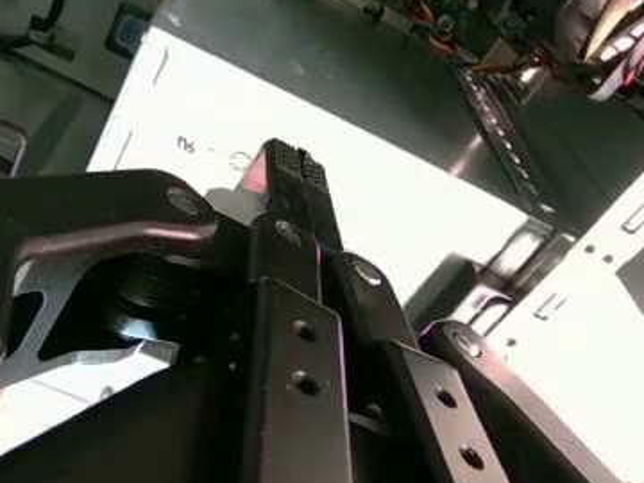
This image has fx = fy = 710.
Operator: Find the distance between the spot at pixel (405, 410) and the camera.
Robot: 91 millimeters.
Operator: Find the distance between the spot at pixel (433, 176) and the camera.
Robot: 217 millimeters.
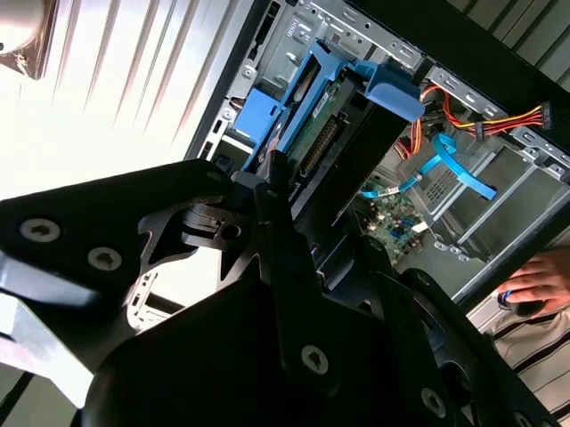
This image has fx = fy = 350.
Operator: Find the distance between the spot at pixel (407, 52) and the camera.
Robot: 271 millimeters.
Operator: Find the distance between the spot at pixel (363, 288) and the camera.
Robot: 106 millimeters.
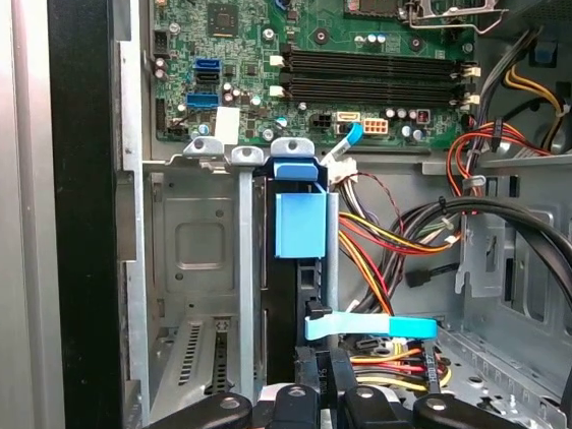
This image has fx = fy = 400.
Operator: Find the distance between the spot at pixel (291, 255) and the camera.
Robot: 162 millimeters.
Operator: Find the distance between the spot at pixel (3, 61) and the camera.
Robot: 285 millimeters.
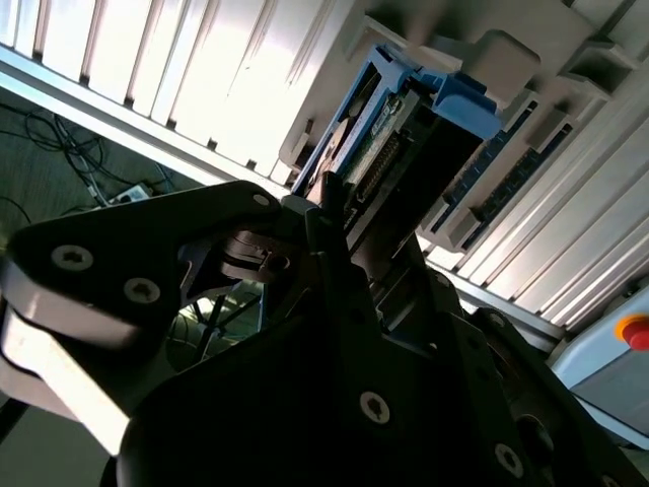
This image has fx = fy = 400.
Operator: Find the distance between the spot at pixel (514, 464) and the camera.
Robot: 68 millimeters.
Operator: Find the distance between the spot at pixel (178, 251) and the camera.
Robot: 85 millimeters.
